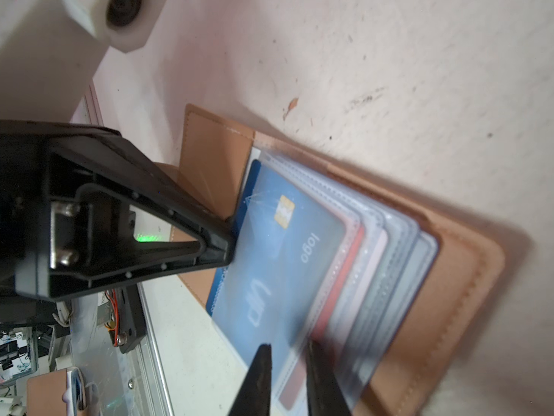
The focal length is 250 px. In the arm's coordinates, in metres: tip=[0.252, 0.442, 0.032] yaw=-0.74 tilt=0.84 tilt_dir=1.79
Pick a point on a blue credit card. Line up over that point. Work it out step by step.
Blue credit card: at (279, 260)
Spot straight below the gripper: (299, 349)
Offset right in the image ≈ -0.011 m
Offset up in the image ≈ 0.032 m
Image right, in the arm's axes = (cos(yaw), sin(yaw)) = (cos(-0.74), sin(-0.74)) = (0.738, -0.674)
Image up, in the arm's axes = (-sin(yaw), cos(yaw)) = (0.674, 0.738)
Move = offset right · image right + offset up · image up = -0.011 · (0.738, -0.674) + 0.032 · (0.674, 0.738) = (0.013, 0.031) m
Goal = tip + move = (0.252, 0.442) + (0.013, 0.031) = (0.265, 0.473) m
Length of the move = √(0.013² + 0.031²) = 0.034 m
Lined up to begin with (within 0.02 m)? 0.034 ≥ 0.02, so no
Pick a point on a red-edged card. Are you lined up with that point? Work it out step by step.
Red-edged card: at (326, 310)
Spot straight below the gripper: (299, 349)
Offset right in the image ≈ 0.012 m
Offset up in the image ≈ 0.018 m
Image right, in the arm's axes = (cos(yaw), sin(yaw)) = (cos(-0.74), sin(-0.74)) = (0.738, -0.674)
Image up, in the arm's axes = (-sin(yaw), cos(yaw)) = (0.674, 0.738)
Move = offset right · image right + offset up · image up = 0.012 · (0.738, -0.674) + 0.018 · (0.674, 0.738) = (0.021, 0.005) m
Goal = tip + move = (0.252, 0.442) + (0.021, 0.005) = (0.273, 0.447) m
Length of the move = √(0.021² + 0.005²) = 0.022 m
Lined up (within 0.02 m)? 0.022 ≥ 0.02, so no
